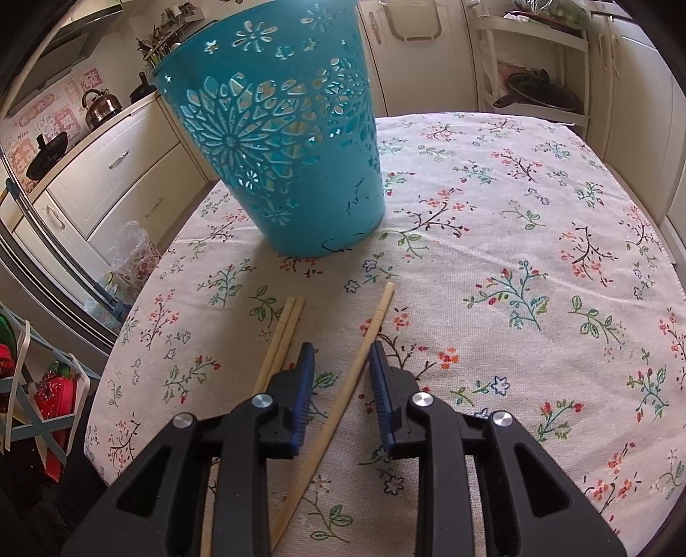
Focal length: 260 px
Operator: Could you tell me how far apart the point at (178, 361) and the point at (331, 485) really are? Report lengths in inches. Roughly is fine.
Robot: 5 in
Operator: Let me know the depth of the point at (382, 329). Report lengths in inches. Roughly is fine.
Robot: 5 in
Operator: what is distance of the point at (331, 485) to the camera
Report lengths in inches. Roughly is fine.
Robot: 4 in
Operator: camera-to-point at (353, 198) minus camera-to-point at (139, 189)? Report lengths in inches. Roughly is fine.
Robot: -31 in
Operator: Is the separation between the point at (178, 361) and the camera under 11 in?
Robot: yes
